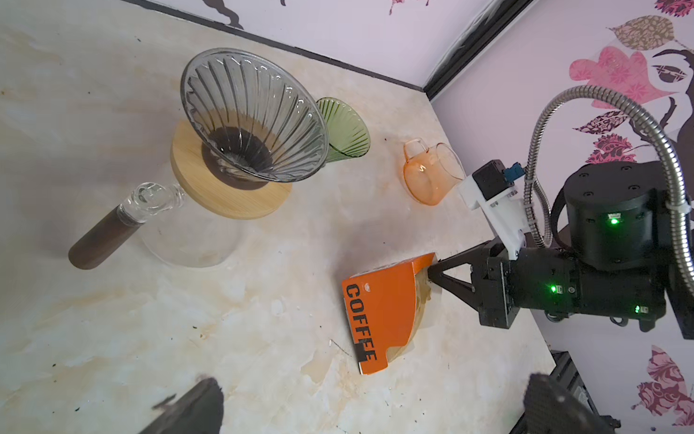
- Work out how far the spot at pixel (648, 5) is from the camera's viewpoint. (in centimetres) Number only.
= 54.6
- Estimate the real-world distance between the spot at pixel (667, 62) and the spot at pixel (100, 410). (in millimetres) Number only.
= 927
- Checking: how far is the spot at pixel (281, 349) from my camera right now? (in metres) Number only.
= 0.354
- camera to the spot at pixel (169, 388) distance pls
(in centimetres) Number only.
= 28.9
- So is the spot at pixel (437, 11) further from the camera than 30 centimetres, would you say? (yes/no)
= yes
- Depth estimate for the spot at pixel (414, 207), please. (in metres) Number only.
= 0.610
